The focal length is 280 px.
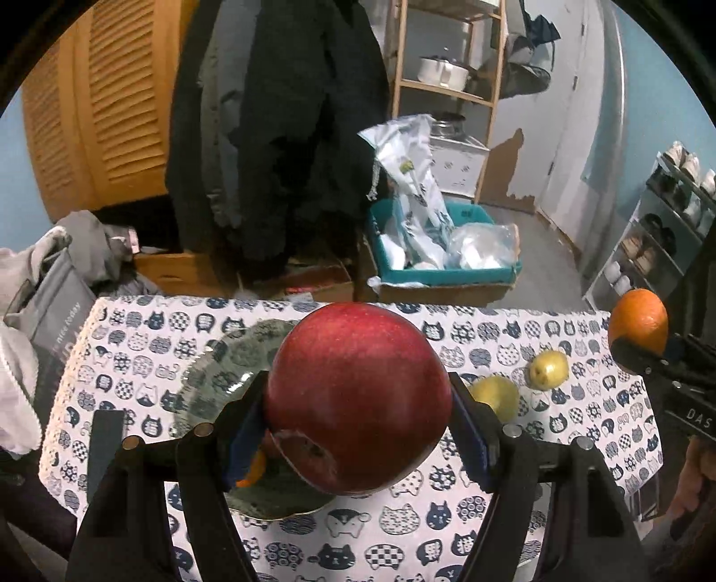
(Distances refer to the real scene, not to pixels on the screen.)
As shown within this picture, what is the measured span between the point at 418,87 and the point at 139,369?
2.854ft

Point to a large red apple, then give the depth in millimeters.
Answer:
[358, 394], 74 millimeters

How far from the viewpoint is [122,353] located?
0.328m

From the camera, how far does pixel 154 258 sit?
0.708m

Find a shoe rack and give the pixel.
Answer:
(671, 223)

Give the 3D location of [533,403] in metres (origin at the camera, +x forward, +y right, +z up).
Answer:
(0.344, 0.278, -0.158)

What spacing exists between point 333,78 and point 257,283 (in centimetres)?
64.0

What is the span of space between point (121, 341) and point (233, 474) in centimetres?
45.6

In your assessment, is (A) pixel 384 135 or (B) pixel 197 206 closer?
(A) pixel 384 135

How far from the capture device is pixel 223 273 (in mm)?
807

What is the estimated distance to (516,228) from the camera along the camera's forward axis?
517 millimetres

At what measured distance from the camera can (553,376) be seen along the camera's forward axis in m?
0.324

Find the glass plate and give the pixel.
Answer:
(215, 371)

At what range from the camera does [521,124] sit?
3.875ft

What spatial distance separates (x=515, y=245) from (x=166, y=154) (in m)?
0.854

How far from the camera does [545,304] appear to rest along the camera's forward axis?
3.358 ft

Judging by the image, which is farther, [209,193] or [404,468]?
[209,193]

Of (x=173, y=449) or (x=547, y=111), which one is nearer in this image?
(x=173, y=449)

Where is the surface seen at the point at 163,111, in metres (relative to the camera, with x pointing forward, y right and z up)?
(0.392, -0.440, 0.435)

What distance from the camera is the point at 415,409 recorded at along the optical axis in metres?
0.076
